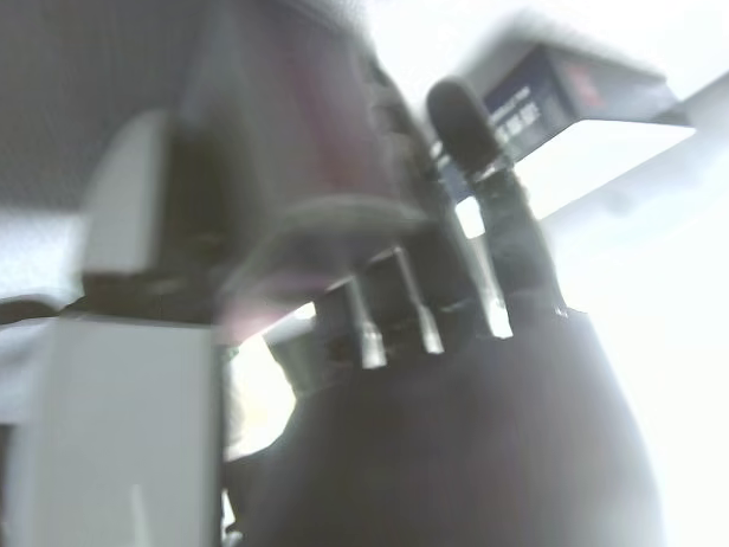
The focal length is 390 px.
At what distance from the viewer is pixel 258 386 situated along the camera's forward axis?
31.1cm

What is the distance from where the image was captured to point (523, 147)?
17.9 centimetres

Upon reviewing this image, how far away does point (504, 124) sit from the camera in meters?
0.185

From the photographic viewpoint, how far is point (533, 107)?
0.174 metres
